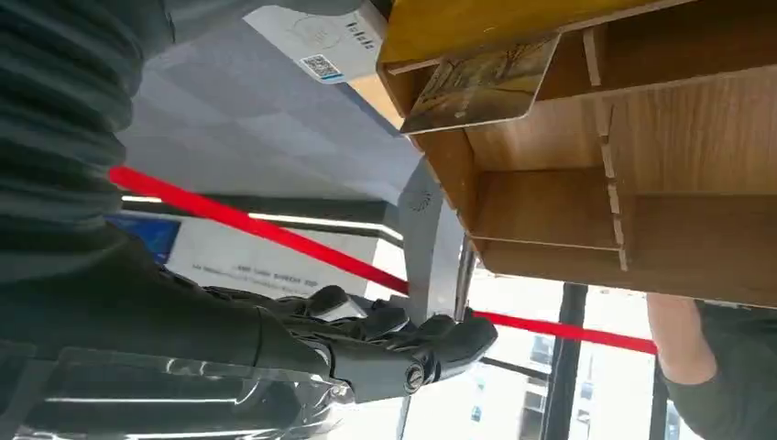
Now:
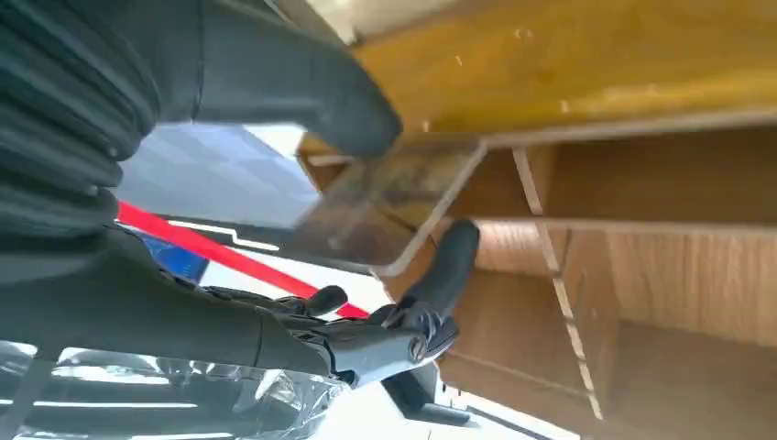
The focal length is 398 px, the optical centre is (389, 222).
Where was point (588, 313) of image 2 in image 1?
[621, 181]
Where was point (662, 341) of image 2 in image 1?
[671, 206]
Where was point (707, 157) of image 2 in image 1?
[727, 26]
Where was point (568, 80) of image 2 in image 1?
out of view
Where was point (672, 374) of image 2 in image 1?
[680, 228]
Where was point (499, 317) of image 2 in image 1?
[537, 206]
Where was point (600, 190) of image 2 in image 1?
[645, 63]
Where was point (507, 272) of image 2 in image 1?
[538, 170]
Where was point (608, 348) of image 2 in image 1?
[630, 215]
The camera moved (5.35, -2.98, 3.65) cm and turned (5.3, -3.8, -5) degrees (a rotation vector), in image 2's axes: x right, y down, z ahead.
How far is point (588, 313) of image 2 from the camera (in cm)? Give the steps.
In image 1: (621, 181)
Lens distortion: small
With the camera's turn undone = (621, 181) rotated by (-5.3, 3.8, 5) degrees = (658, 239)
Parallax in y = 239 - 313 = -74 px
Pixels from centre = 239 - 222 = 17 px
Depth = (focal length * move down - pixels from centre * move ahead) / parallax = (398 * (-2.98) - 17 * 3.65) / (-74) = (-1186.04 - 62.05) / (-74) = -1248.09 / (-74) = 16.9 cm
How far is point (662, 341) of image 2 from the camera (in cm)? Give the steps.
In image 1: (671, 206)
Lens distortion: small
With the camera's turn undone = (671, 206) rotated by (-5.3, 3.8, 5) degrees = (712, 270)
Parallax in y = 270 - 341 = -71 px
Pixels from centre = 270 - 222 = 48 px
Depth = (focal length * move down - pixels from centre * move ahead) / parallax = (398 * (-2.98) - 48 * 3.65) / (-71) = (-1186.04 - 175.2) / (-71) = -1361.24 / (-71) = 19.2 cm
